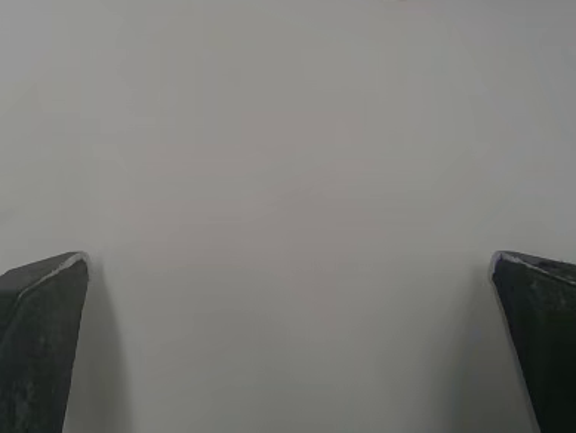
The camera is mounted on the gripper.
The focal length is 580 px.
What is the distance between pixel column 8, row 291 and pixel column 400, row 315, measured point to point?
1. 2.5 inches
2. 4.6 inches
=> 1.
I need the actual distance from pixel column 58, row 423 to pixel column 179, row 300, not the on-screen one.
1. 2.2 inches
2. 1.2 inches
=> 2.
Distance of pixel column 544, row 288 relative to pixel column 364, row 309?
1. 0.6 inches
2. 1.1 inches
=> 2.
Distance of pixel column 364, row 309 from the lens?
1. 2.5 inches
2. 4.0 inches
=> 2.
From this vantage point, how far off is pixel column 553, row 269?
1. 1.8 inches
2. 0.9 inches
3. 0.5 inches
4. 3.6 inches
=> 4.
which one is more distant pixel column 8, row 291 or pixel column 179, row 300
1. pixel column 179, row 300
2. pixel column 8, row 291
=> 1.
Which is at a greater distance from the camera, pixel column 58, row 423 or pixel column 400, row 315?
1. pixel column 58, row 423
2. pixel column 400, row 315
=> 2.
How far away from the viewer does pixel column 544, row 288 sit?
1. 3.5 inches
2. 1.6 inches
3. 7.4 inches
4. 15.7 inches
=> 1.
